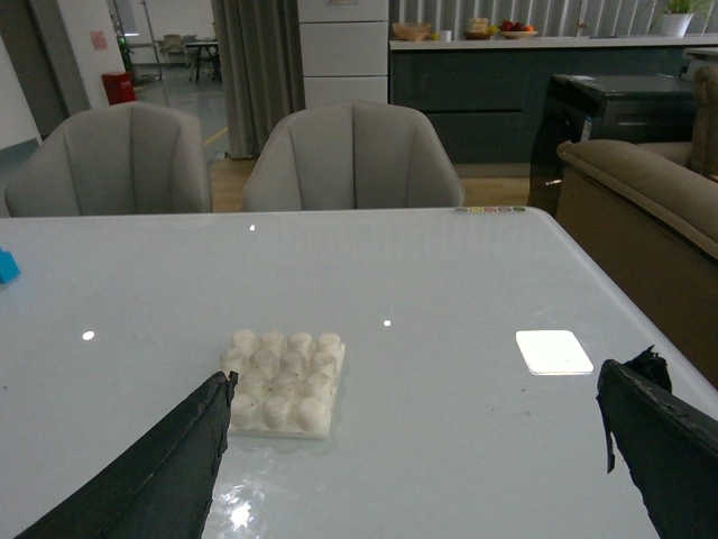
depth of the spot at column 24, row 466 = 383 millimeters.
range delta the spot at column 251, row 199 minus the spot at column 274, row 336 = 433 millimeters.
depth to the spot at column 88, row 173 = 1068 millimeters.
